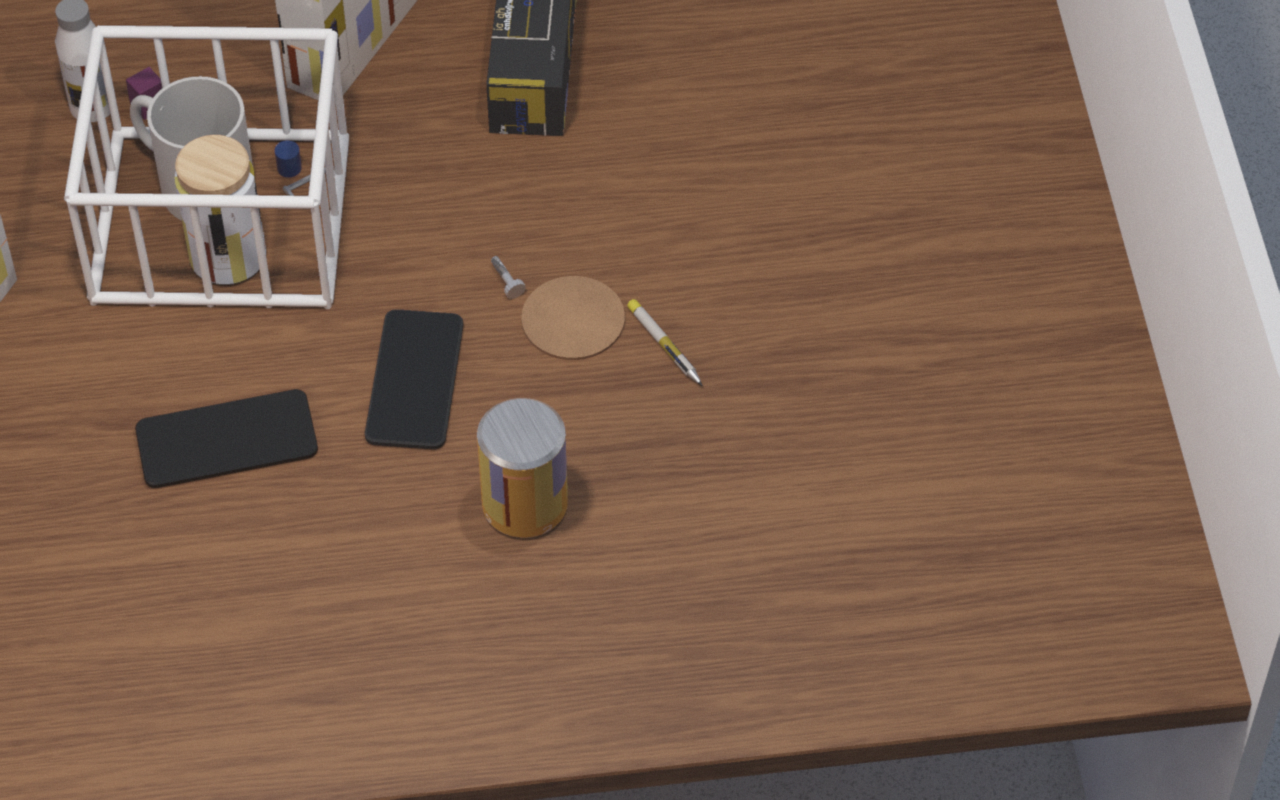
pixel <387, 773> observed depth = 2.57 m
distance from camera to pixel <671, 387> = 2.80 m
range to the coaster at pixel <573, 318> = 2.84 m
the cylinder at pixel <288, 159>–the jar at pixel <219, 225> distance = 0.15 m
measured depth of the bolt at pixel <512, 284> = 2.85 m
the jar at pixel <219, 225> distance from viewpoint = 2.80 m
